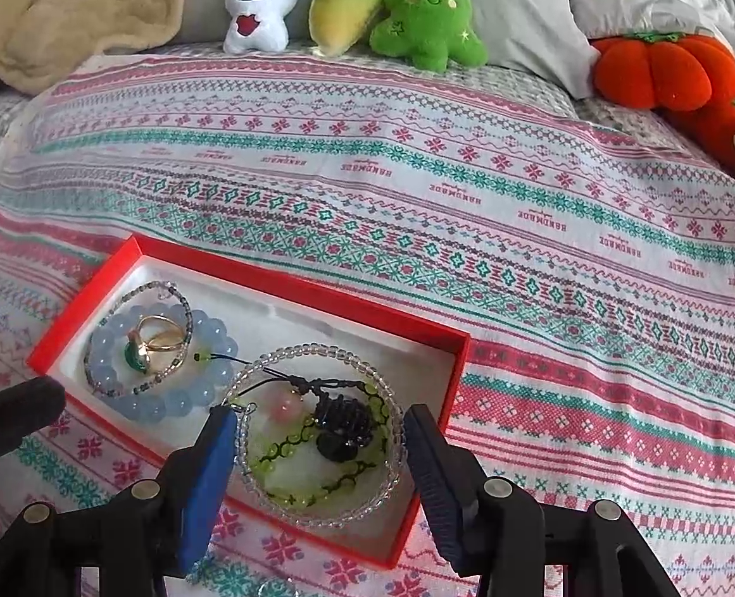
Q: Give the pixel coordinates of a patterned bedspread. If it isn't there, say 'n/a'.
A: 540,263
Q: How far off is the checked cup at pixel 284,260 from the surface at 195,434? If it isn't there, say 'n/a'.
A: n/a
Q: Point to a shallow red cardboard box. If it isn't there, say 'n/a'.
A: 419,376
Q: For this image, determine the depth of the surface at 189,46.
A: 0.553m.
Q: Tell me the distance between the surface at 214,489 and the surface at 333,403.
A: 0.063m.
